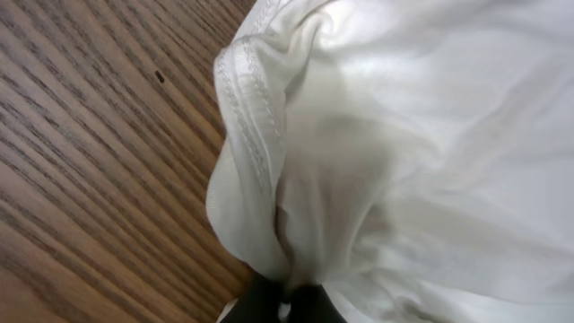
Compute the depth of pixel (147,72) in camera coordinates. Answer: 10.3 cm.
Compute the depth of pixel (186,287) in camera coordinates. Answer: 13.4 cm.
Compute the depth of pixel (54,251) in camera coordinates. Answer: 11.9 cm.
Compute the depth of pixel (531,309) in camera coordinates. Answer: 16.3 cm.
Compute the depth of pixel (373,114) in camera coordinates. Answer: 11.6 cm.
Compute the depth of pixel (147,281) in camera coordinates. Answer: 13.0 cm.
